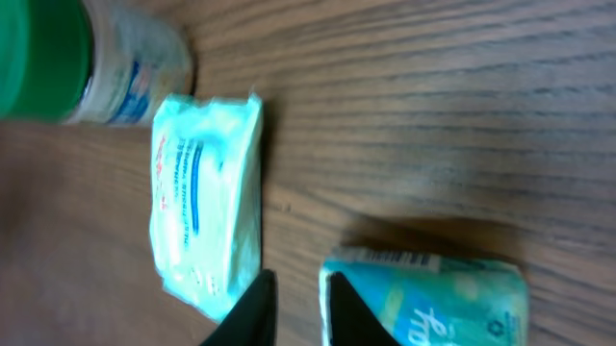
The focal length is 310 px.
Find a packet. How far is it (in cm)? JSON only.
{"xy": [206, 135], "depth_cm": 15.6}
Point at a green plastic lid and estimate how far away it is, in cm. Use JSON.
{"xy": [45, 33], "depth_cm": 12.2}
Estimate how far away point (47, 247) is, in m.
0.306
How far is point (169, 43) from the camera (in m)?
0.176
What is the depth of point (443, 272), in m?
0.103
